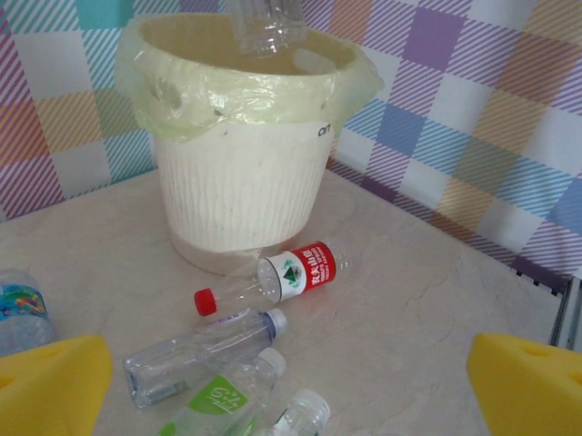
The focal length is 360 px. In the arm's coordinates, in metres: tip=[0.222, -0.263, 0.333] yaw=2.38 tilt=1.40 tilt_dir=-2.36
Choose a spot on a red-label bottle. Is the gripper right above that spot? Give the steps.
Red-label bottle: pixel (296, 271)
Where the gripper would land: below the image
Error right in the image ≈ 0.050 m
Error up in the image ≈ 0.287 m
Image right, in the arm's axes = (cos(yaw), sin(yaw)) = (cos(2.38), sin(2.38)) = (-0.724, 0.690)
Image up, in the arm's axes = (-sin(yaw), cos(yaw)) = (-0.690, -0.724)
Move = error right × image right + error up × image up = 0.050 × (-0.724, 0.690) + 0.287 × (-0.690, -0.724) = (-0.234, -0.173) m
New position = tip + move = (0.222, -0.263) + (-0.234, -0.173) = (-0.012, -0.436) m
Distance to move = √((-0.234)² + (-0.173)²) = 0.291 m
Lined up (within 0.02 m)? 0.291 ≥ 0.02, so no
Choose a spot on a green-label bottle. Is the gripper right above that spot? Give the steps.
Green-label bottle: pixel (219, 400)
Where the gripper would land: below the image
Error right in the image ≈ -0.026 m
Error up in the image ≈ 0.113 m
Image right, in the arm's axes = (cos(yaw), sin(yaw)) = (cos(2.38), sin(2.38)) = (-0.724, 0.690)
Image up, in the arm's axes = (-sin(yaw), cos(yaw)) = (-0.690, -0.724)
Move = error right × image right + error up × image up = -0.026 × (-0.724, 0.690) + 0.113 × (-0.690, -0.724) = (-0.059, -0.100) m
New position = tip + move = (0.222, -0.263) + (-0.059, -0.100) = (0.163, -0.363) m
Distance to move = √((-0.059)² + (-0.100)²) = 0.116 m
Lined up (within 0.02 m)? 0.116 ≥ 0.02, so no
